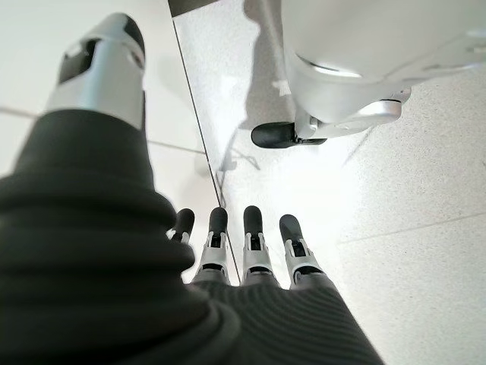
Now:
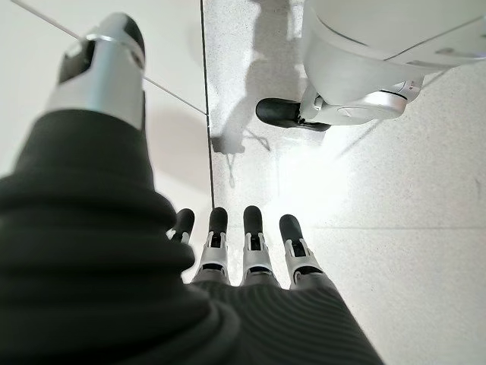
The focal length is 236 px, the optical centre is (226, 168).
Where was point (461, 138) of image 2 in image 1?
[457, 125]
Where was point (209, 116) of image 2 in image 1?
[208, 153]
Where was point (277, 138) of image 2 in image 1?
[277, 158]
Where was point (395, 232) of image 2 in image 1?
[418, 231]
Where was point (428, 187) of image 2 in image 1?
[439, 179]
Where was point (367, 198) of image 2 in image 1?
[382, 202]
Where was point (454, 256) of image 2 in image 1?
[483, 244]
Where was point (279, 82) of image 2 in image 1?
[268, 107]
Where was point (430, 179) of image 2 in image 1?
[439, 171]
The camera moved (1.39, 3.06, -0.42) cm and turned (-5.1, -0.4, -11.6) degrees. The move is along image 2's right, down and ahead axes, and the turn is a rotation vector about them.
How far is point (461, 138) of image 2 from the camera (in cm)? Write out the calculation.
Match in image 1: (457, 125)
Lens distortion: too large to triangulate
Depth ≈ 55.3 cm
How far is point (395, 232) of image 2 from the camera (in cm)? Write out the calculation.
Match in image 1: (418, 231)
Lens distortion: too large to triangulate
Depth ≈ 59.1 cm
